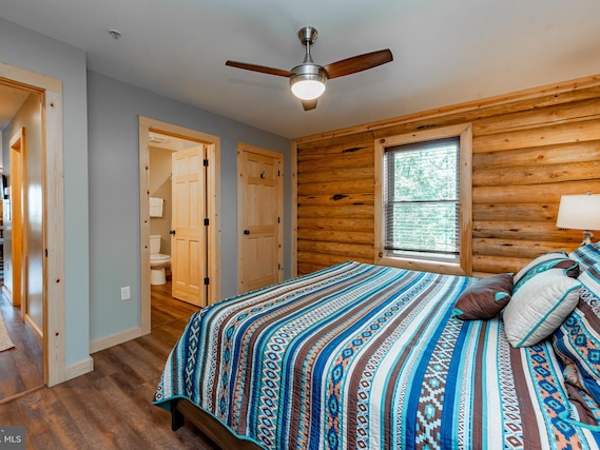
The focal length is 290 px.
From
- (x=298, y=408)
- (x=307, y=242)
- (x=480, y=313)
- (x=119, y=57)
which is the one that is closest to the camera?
(x=298, y=408)

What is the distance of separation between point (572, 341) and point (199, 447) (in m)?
1.80

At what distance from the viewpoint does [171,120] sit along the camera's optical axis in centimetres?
310

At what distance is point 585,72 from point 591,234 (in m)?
1.44

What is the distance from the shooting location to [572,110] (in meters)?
2.83

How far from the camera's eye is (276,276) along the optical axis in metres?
4.64

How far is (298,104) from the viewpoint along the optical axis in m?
3.33

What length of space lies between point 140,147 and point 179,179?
1331 mm

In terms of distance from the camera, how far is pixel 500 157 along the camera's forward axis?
3.18m

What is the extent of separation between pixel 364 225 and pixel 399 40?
2403 millimetres

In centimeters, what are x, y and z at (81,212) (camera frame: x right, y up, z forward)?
(-170, 10, 217)

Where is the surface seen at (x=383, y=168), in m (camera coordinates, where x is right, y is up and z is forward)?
(1.12, 0.77, 3.92)

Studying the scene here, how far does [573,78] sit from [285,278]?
4.13 meters

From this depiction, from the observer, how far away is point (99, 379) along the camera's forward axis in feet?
6.98

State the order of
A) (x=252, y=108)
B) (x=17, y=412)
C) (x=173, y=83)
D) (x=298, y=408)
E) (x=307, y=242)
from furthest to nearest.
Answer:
(x=307, y=242) > (x=252, y=108) > (x=173, y=83) > (x=17, y=412) > (x=298, y=408)

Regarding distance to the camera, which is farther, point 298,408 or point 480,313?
point 480,313

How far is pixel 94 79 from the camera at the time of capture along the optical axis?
2513 millimetres

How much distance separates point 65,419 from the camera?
1.72 m

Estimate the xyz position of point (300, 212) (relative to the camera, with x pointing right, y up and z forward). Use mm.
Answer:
(-9, 212, 4839)

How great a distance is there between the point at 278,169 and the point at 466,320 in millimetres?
3619

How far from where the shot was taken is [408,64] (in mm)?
2510

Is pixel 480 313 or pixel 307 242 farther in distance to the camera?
pixel 307 242

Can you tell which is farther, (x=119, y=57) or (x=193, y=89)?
(x=193, y=89)
